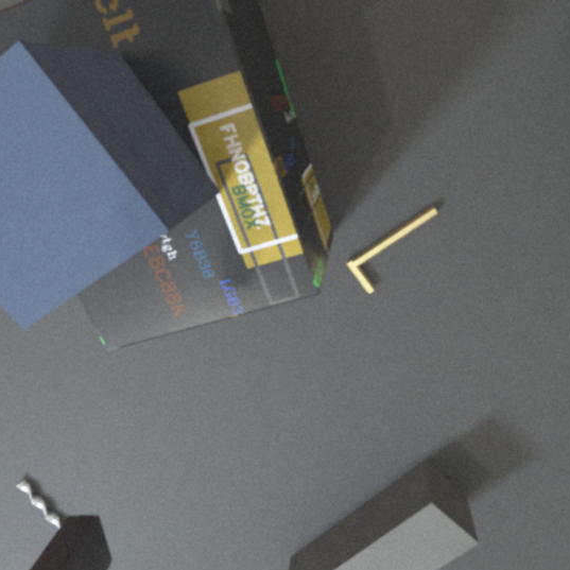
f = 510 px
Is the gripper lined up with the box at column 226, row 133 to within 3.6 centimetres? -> Nope
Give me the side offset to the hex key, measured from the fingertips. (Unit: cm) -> Right 1.3 centimetres
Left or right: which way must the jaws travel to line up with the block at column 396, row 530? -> Right
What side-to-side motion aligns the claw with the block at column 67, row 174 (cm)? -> Left 5.6 centimetres
